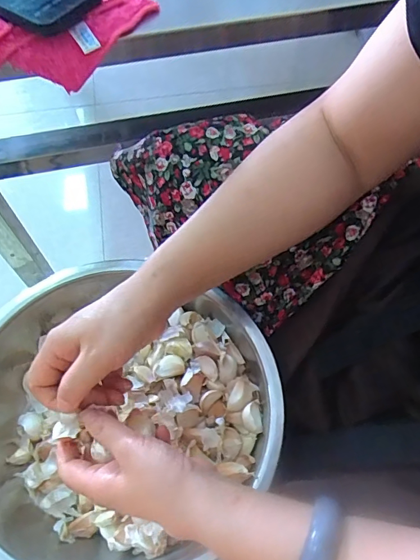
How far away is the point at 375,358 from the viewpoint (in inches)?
14.95

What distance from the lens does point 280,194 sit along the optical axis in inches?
13.21

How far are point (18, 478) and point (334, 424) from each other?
0.313 meters

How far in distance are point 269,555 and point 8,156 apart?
481 millimetres

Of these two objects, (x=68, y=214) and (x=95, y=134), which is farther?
(x=68, y=214)

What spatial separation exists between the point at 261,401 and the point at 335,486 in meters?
0.099

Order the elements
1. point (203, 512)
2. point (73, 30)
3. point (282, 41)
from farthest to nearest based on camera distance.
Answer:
point (282, 41) → point (73, 30) → point (203, 512)

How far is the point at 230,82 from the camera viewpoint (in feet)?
1.576

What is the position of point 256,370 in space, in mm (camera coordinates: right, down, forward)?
(48, 96, 423)

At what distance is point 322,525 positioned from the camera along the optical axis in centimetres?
24.4

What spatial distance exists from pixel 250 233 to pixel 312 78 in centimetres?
26.9

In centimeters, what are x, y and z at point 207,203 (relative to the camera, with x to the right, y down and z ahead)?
(-0.1, -5.8, 34.1)

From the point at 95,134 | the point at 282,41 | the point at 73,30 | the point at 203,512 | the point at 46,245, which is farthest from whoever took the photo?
the point at 46,245

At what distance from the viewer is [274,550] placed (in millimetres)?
236

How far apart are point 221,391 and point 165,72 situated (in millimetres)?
317

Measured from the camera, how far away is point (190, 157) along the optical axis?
1.291ft

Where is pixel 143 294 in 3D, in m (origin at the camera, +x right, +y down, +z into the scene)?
(-0.049, 0.013, 0.313)

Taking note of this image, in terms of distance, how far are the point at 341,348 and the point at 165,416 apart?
0.577 ft

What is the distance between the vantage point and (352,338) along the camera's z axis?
1.265ft

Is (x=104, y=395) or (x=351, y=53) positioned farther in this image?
(x=351, y=53)

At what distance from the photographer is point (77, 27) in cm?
36.6

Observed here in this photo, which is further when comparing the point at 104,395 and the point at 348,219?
the point at 348,219

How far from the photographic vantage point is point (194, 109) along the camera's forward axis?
535mm
